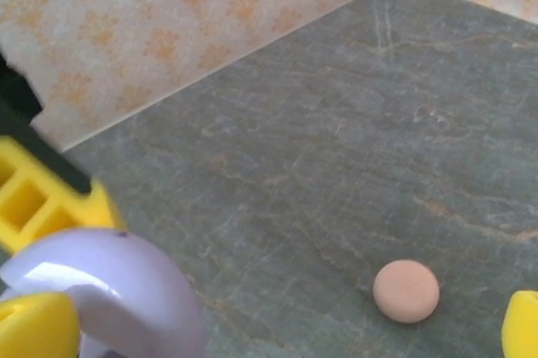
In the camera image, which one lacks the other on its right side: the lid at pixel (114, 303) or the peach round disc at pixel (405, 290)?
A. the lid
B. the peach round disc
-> B
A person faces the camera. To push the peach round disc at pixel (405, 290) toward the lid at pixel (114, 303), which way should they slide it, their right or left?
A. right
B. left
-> A
